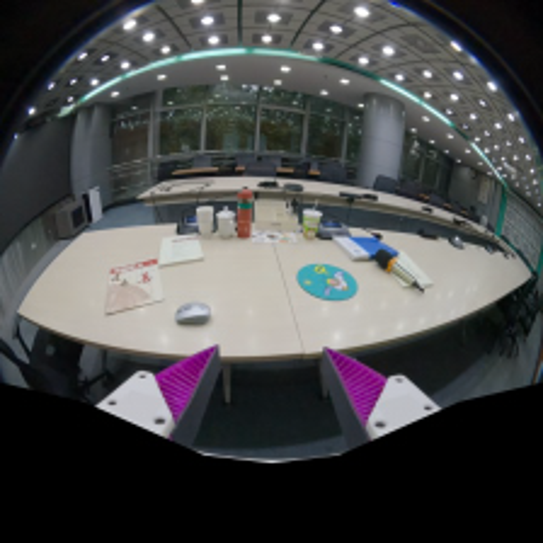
Question: Assess if the teal mat at column 326, row 282 is at a larger distance from the camera than the worktop at column 243, row 328. (yes/no)
Answer: Yes.

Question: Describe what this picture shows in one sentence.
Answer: A wide-angle view from a two-fingered gripper shows a meeting room with long pale tables holding cups, papers, a mouse and other items.

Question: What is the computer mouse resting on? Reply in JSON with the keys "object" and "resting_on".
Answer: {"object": "computer mouse", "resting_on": "table"}

Question: Estimate the extra distance from the camera to the point at column 187, row 100 compared with the point at column 226, row 173.
Answer: 69 centimetres.

Question: Please report the distance between the lens and the point at column 313, row 168.
Answer: 474 centimetres.

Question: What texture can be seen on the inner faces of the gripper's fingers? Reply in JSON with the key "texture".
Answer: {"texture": "ridged"}

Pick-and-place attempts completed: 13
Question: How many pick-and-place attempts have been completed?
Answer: 13 pick-and-place attempts have been completed.

